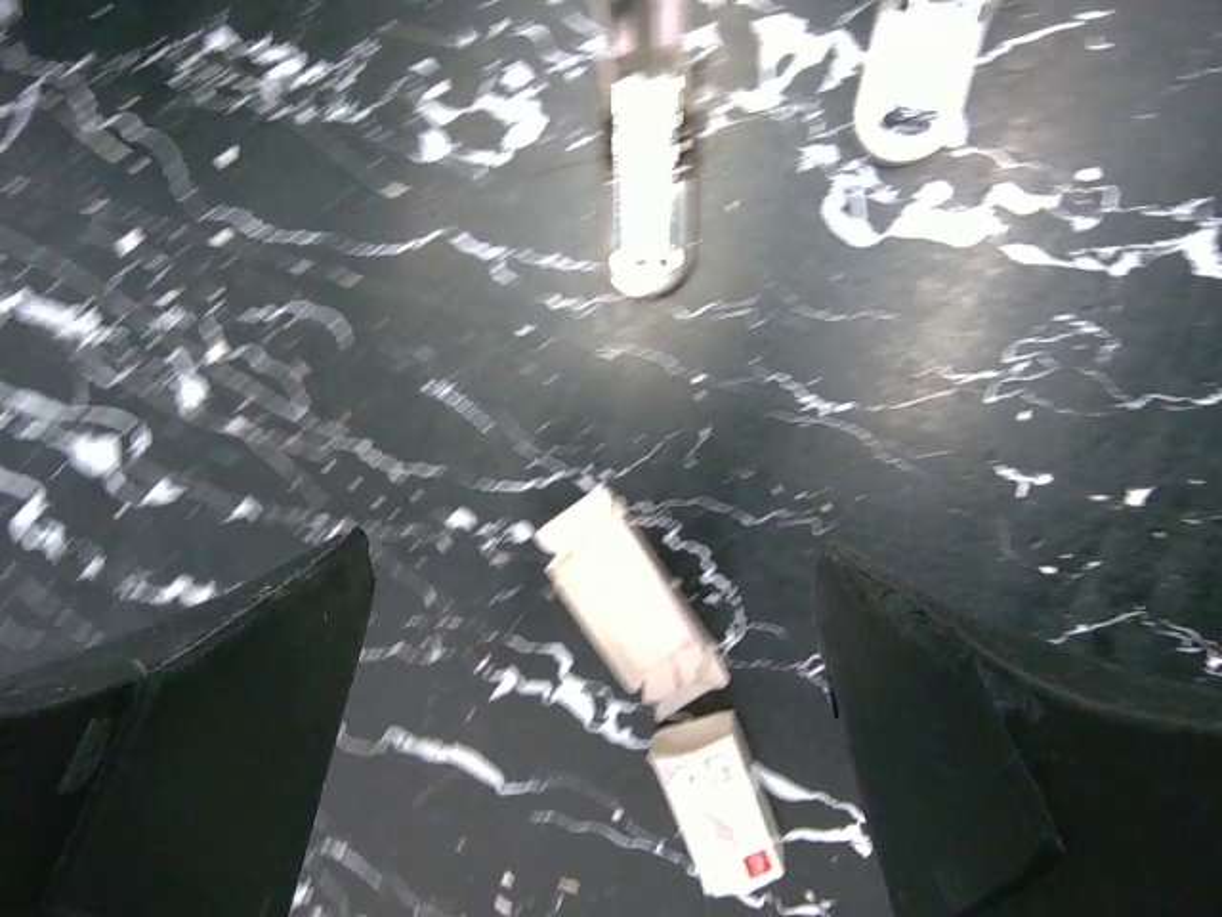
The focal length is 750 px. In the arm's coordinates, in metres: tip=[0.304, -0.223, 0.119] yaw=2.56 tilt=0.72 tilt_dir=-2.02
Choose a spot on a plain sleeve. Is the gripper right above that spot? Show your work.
Plain sleeve: at (627, 591)
Where the gripper would land: (628, 472)
Gap right in the picture: about 0.001 m
Gap up in the picture: about -0.036 m
Picture right, in the arm's axes = (cos(yaw), sin(yaw)) = (cos(2.56), sin(2.56)) = (-0.836, 0.549)
Picture up, in the arm's axes = (-sin(yaw), cos(yaw)) = (-0.549, -0.836)
Move = gap right * picture right + gap up * picture up = 0.001 * (-0.836, 0.549) + (-0.036) * (-0.549, -0.836) = (0.019, 0.031) m
Goal = tip + move = (0.304, -0.223) + (0.019, 0.031) = (0.323, -0.192) m
Distance to move = sqrt(0.019^2 + 0.031^2) = 0.036 m
Lined up (within 0.02 m)? 0.036 >= 0.02, so no
